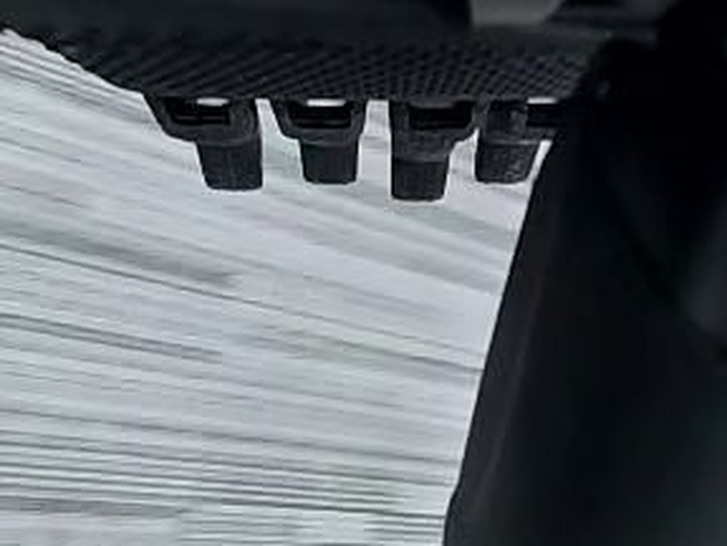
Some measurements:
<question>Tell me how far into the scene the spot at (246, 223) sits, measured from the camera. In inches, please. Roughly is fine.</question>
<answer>Somewhere near 29 inches.</answer>
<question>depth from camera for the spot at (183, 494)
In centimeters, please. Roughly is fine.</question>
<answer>I'd say 67 centimeters.</answer>
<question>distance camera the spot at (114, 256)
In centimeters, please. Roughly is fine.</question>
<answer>Somewhere near 65 centimeters.</answer>
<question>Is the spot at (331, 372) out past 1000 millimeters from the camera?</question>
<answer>No</answer>
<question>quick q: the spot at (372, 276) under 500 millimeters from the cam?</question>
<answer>No</answer>
